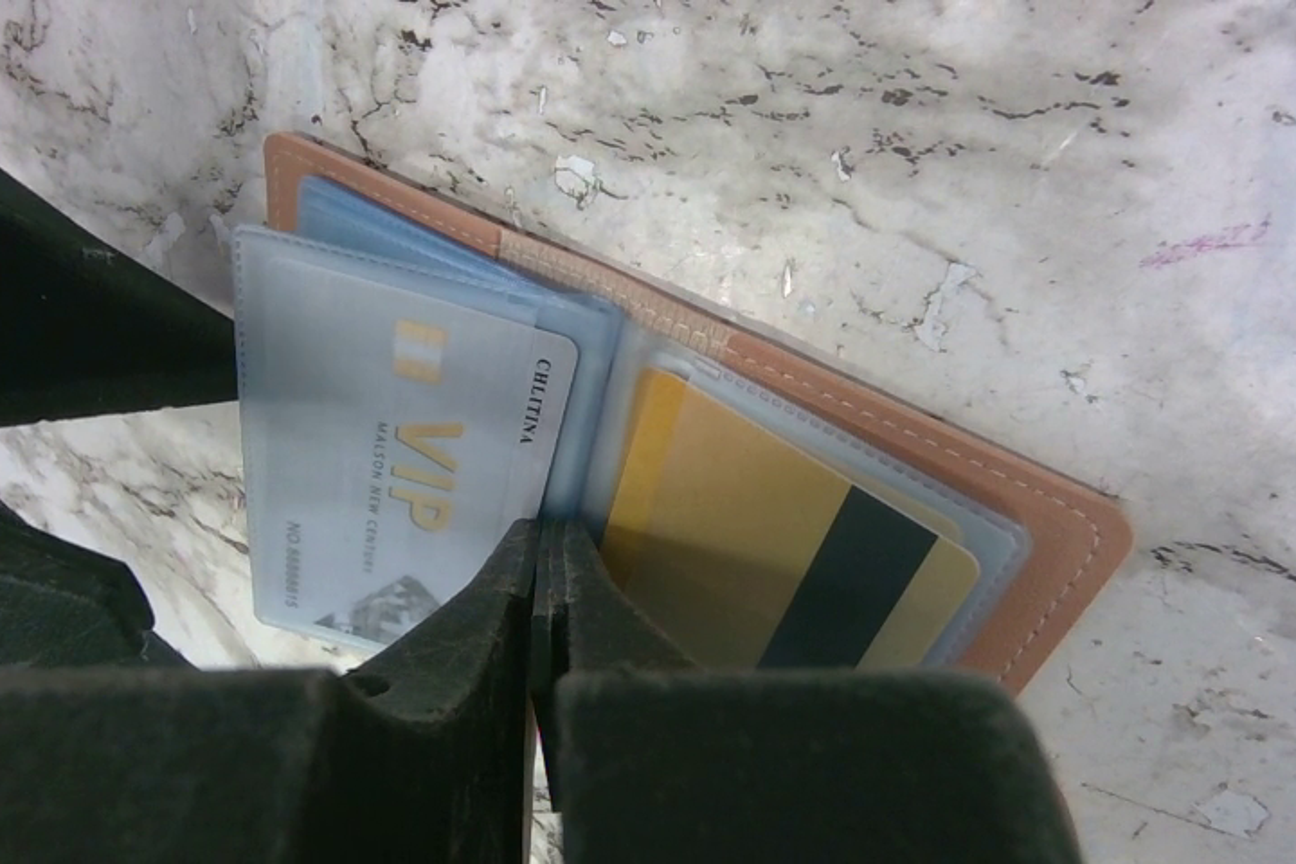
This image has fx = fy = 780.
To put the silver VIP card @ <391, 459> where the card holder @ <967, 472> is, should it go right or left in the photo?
right
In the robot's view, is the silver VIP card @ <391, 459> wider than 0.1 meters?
no
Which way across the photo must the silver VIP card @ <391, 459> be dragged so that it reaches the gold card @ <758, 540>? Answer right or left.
right
